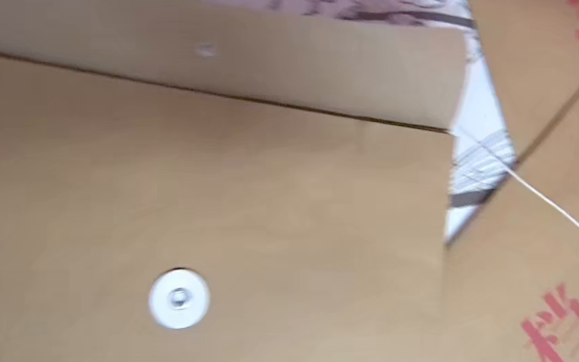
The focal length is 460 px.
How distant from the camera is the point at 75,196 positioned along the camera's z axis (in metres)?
0.202

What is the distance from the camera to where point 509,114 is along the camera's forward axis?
23.3cm

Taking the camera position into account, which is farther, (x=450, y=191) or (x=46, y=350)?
(x=450, y=191)

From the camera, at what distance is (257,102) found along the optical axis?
0.215 meters

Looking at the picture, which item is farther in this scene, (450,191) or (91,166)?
(450,191)

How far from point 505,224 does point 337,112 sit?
0.104 meters

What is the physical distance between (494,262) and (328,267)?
8.9 centimetres

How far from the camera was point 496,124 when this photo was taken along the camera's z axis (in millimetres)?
232

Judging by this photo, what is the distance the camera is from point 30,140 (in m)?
0.200

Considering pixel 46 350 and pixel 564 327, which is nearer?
pixel 46 350

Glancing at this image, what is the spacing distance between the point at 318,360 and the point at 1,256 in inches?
5.48

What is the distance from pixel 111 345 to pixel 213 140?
93 millimetres

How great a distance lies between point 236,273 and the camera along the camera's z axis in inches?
8.31

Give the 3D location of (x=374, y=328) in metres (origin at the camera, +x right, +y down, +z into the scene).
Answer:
(0.042, 0.067, 0.218)

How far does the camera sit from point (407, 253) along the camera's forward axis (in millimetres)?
221

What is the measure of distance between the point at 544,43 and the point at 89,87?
224 millimetres

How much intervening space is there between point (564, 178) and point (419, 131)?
0.289 feet

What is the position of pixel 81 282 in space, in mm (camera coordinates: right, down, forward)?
(-86, 40, 201)

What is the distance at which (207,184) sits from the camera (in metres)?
0.210

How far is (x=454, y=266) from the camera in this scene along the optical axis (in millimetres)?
228

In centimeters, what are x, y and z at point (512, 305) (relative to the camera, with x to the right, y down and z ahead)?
(11.8, 6.1, 23.1)
